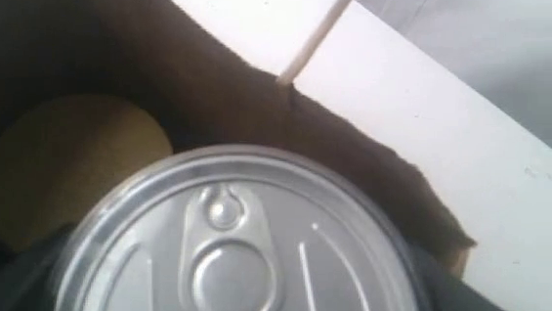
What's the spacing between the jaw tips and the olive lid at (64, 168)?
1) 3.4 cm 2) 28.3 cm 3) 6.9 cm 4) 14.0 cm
4

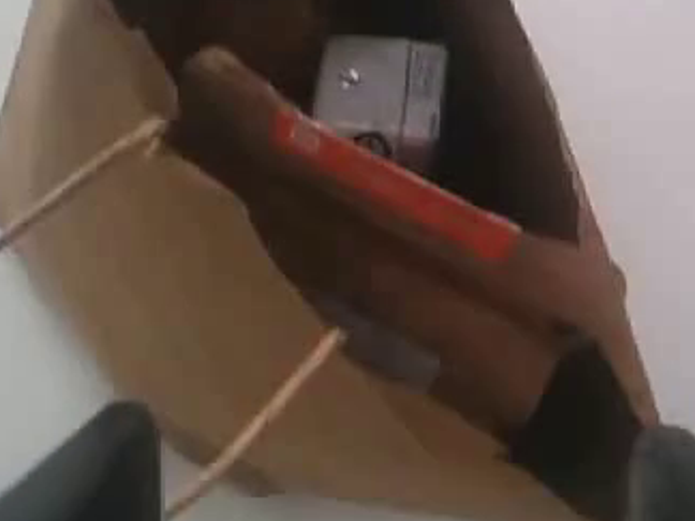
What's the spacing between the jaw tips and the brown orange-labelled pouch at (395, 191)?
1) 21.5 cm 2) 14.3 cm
2

